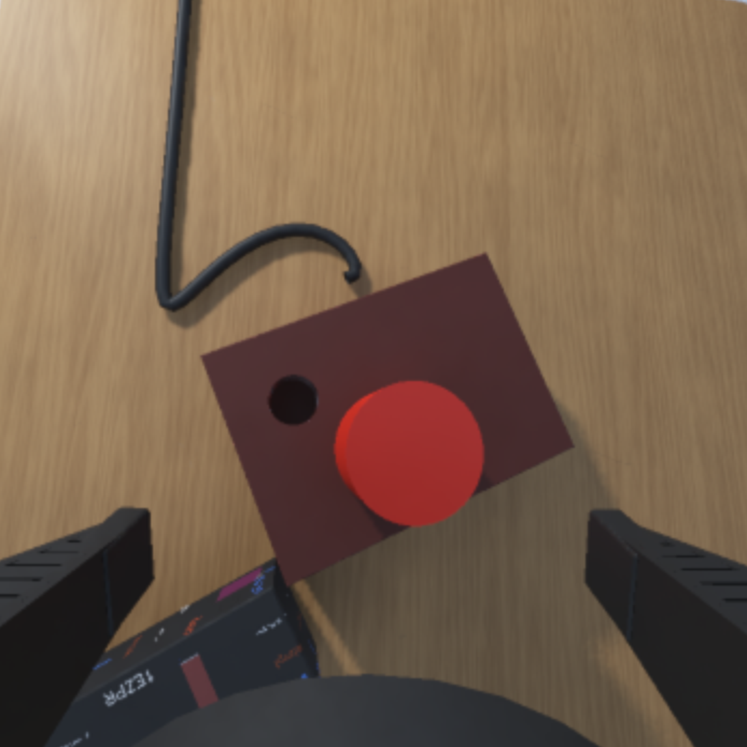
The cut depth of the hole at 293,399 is 16mm.
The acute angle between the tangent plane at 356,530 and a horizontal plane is 0 deg.
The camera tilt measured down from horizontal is 77 deg.
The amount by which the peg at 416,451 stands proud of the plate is 32mm.
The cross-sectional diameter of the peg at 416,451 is 43mm.
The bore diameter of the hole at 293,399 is 18mm.
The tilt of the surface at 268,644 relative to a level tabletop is 0 deg.
